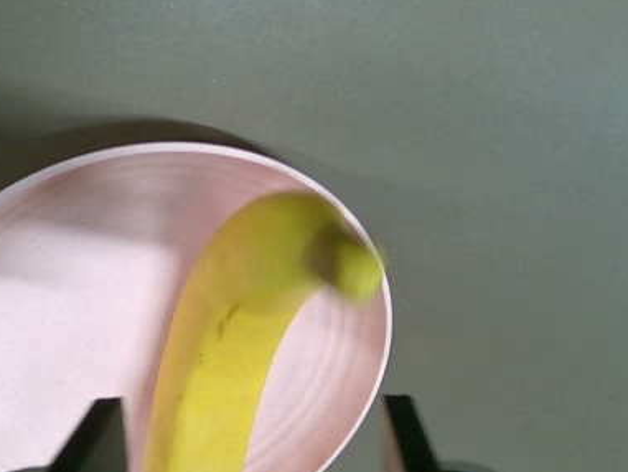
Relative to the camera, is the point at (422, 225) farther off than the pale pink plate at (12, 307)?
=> yes
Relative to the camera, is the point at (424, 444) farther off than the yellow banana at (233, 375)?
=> no
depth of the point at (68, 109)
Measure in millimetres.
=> The depth is 211 mm.
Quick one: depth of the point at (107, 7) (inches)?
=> The point at (107, 7) sits about 7.9 in away.
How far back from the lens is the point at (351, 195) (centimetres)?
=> About 26.8 cm from the camera.
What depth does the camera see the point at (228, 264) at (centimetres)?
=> It's roughly 23.1 cm from the lens.
